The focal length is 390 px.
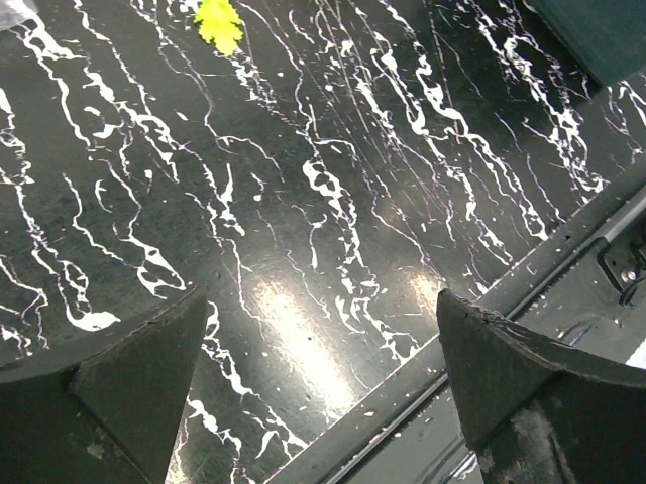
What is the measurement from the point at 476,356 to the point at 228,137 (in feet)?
0.98

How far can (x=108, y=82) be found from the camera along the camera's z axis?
1.065 feet

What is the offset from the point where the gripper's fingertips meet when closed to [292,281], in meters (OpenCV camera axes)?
(-0.026, 0.012, 0.190)

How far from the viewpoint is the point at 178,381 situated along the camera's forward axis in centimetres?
12.1

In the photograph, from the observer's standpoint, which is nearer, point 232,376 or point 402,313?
point 232,376

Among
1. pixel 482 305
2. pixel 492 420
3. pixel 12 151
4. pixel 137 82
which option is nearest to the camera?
pixel 492 420

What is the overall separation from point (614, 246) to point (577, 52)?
0.811 feet

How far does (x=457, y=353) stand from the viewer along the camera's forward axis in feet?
0.41

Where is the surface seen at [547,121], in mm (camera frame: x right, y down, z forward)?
(267, -149, 467)

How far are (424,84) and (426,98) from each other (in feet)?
0.05

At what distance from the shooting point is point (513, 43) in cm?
47.4

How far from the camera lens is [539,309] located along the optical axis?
41.0 cm

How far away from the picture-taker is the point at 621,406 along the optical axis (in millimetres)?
55

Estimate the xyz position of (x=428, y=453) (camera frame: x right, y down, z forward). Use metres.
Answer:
(0.092, 0.184, 0.345)

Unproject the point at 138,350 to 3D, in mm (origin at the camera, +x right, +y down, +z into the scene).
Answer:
(-46, 26, 96)

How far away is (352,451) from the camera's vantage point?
13.06 inches

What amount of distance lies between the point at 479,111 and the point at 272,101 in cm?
23.5

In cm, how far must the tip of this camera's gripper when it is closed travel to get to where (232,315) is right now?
18.8

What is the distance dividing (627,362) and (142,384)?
1.672 ft

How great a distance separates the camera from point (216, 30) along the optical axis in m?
0.36

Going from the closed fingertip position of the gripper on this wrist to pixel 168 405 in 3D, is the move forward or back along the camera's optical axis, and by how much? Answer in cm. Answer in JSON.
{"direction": "back", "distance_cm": 3.6}

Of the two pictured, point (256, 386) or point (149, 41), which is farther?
point (149, 41)

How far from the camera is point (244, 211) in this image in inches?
13.32

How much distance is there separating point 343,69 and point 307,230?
0.570 ft

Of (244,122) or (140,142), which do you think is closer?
(140,142)

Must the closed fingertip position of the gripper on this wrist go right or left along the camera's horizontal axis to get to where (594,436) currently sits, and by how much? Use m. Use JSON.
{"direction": "right", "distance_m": 0.044}

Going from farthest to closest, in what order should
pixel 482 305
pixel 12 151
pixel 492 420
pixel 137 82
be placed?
pixel 482 305 → pixel 137 82 → pixel 12 151 → pixel 492 420
